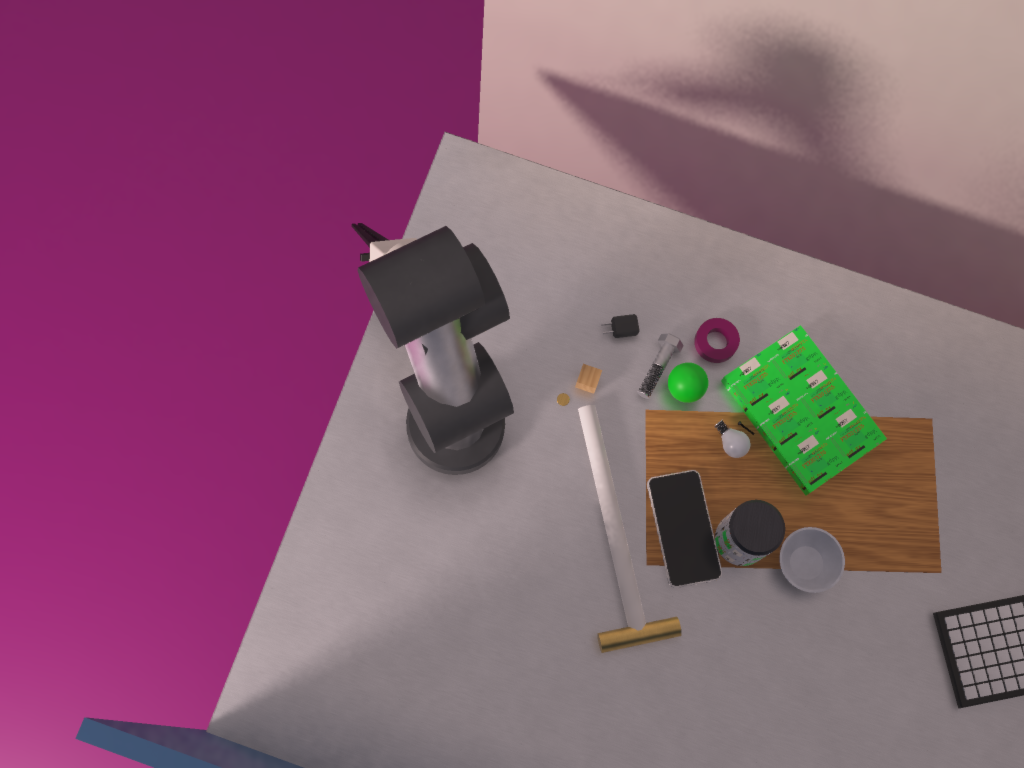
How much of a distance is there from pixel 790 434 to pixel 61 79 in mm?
1688

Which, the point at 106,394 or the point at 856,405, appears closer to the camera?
the point at 856,405

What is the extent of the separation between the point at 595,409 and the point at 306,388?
2.832ft

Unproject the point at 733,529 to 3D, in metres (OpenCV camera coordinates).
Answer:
(0.289, 0.190, 1.801)

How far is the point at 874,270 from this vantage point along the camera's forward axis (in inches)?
97.60

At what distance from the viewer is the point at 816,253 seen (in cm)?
249.5

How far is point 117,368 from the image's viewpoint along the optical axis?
103.17 inches

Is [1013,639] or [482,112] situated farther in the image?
[482,112]

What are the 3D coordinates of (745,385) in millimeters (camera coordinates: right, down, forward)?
(329, 2, 1942)

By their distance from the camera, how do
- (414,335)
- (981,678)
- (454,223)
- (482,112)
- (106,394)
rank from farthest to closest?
(106,394), (482,112), (454,223), (981,678), (414,335)

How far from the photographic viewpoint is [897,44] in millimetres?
1814

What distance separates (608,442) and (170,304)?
109.7 cm

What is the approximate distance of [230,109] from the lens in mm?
2769

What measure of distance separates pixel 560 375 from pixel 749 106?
20.40 inches

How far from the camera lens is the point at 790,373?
1.950m

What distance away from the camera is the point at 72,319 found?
2642 millimetres

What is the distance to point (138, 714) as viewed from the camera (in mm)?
2458
